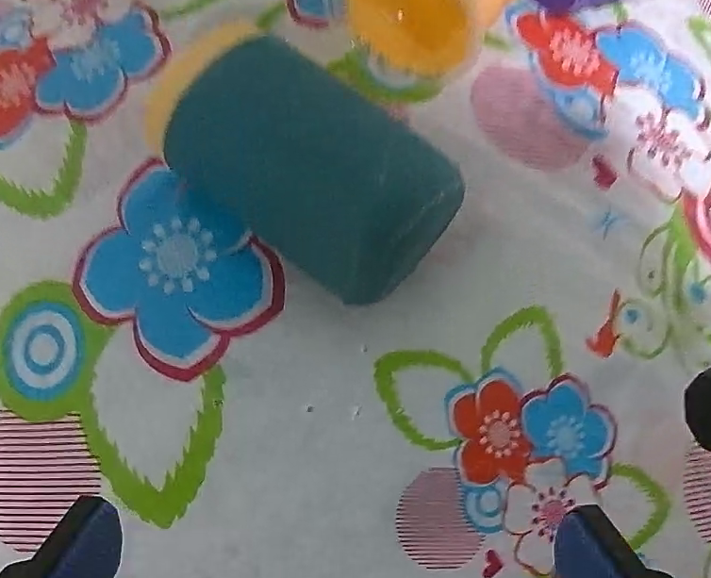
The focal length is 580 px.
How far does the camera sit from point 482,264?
0.24 m

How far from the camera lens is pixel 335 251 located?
0.617ft

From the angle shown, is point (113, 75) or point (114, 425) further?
point (113, 75)

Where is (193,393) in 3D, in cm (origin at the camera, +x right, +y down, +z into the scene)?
(-6.1, 3.9, 21.0)

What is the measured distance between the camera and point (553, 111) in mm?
271

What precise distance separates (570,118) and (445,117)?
0.07 metres

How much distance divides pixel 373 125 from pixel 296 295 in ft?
0.24

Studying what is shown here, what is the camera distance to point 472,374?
0.723 ft

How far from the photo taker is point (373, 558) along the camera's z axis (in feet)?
0.63

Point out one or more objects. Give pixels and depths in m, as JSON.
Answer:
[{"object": "flowered tablecloth", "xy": [291, 468], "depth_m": 0.203}, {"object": "dark green cup", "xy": [320, 175], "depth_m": 0.187}]

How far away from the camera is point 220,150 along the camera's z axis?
195mm

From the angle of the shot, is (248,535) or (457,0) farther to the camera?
(457,0)

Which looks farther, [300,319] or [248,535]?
[300,319]

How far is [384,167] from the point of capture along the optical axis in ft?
0.62

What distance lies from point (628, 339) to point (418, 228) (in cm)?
11.1

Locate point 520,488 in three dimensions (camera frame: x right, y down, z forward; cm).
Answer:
(6.3, 7.5, 20.6)

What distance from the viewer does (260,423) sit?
8.20 inches

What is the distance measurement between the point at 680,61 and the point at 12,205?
0.38 meters
